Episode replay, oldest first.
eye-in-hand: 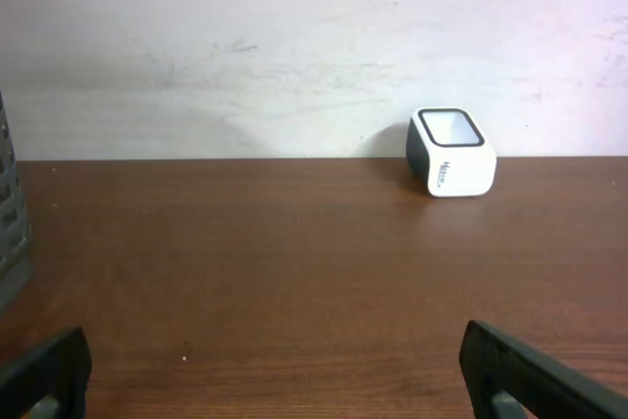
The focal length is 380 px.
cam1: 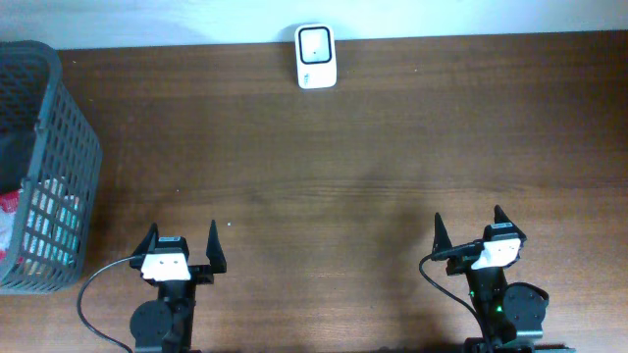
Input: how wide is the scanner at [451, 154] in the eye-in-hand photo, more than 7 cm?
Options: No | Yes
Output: Yes
